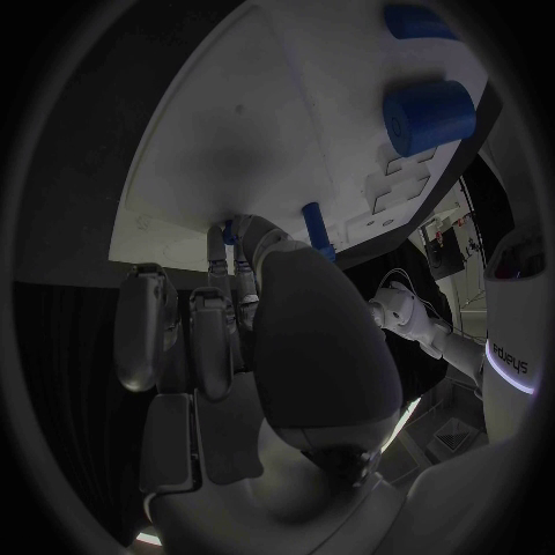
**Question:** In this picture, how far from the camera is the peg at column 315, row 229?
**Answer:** I'd estimate 4.9 in.

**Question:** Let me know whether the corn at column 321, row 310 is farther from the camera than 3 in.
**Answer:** I can't spot any corn.

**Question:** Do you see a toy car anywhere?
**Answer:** no

